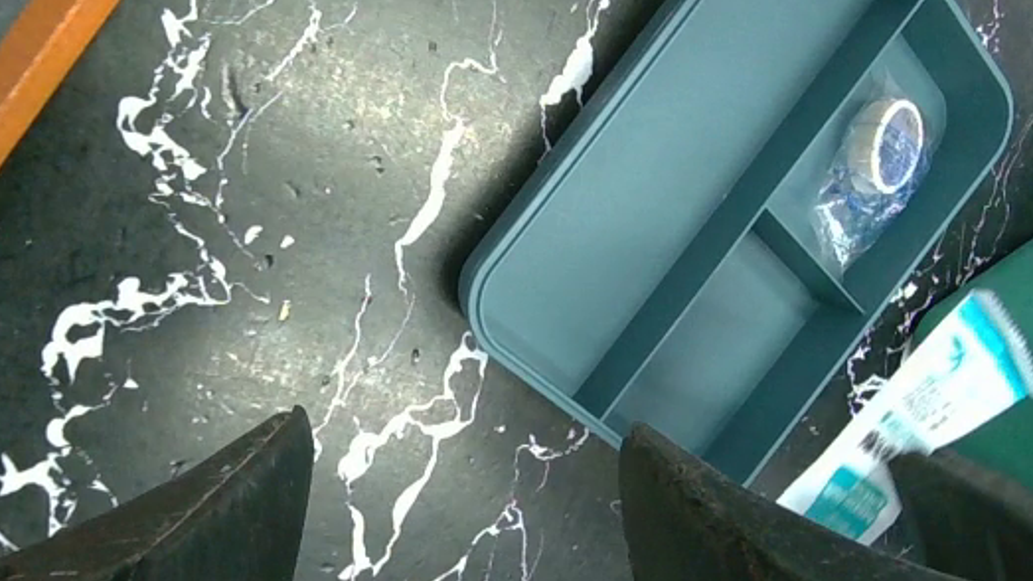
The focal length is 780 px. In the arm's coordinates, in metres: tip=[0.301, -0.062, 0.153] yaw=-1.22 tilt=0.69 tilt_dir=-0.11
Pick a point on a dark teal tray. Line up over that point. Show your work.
Dark teal tray: at (652, 283)
Where the gripper would land: (333, 292)
Offset right in the image ~ 0.128 m
Offset up in the image ~ -0.004 m
Image right, in the arm's axes = (cos(yaw), sin(yaw)) = (cos(-1.22), sin(-1.22)) = (0.344, -0.939)
Image up, in the arm's axes = (-sin(yaw), cos(yaw)) = (0.939, 0.344)
Move = offset right * image right + offset up * image up = 0.128 * (0.344, -0.939) + (-0.004) * (0.939, 0.344) = (0.040, -0.122) m
Goal = tip + move = (0.301, -0.062) + (0.040, -0.122) = (0.341, -0.184) m
Length of the move = sqrt(0.040**2 + (-0.122)**2) = 0.128 m
Lined up before the move (within 0.02 m)? 0.128 >= 0.02, so no
